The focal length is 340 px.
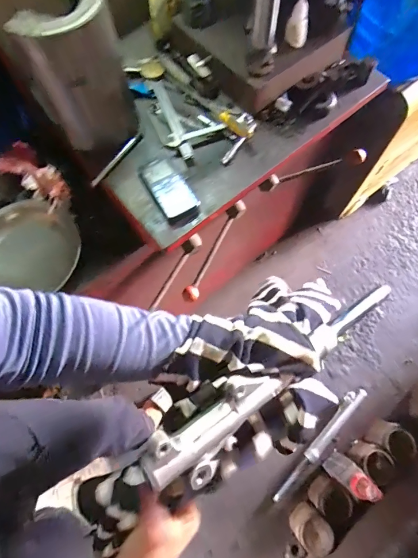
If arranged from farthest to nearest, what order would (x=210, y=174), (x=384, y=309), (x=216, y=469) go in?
(x=384, y=309) > (x=210, y=174) > (x=216, y=469)

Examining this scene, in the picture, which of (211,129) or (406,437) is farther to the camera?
(406,437)

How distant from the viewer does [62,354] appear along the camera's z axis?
350 mm

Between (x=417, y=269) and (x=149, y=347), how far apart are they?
136.0 cm

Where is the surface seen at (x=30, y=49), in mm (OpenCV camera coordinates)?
(-200, -257, 361)

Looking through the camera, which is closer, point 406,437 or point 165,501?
point 165,501

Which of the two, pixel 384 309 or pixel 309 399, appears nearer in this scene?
pixel 309 399

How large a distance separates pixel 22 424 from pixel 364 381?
111.3 cm

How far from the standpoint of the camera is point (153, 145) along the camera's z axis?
0.531 metres

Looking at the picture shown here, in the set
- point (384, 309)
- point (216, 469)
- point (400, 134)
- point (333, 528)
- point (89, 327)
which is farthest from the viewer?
point (384, 309)

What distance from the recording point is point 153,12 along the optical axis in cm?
53.1

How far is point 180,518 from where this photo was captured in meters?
0.388

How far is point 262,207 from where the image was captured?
0.996m

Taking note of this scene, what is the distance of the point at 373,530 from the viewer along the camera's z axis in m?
0.965

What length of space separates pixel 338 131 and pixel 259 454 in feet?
2.755

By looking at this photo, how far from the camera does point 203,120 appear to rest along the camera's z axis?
0.529 meters

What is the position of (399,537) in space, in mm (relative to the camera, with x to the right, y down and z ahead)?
(463, 621, 867)

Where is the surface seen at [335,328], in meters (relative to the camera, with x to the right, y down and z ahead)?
(0.185, 0.070, 0.499)

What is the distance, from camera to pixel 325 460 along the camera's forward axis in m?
1.157

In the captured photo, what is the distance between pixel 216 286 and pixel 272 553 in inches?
32.67

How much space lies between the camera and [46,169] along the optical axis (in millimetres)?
637

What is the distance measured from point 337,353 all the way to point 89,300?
1.115m

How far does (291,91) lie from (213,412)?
507mm
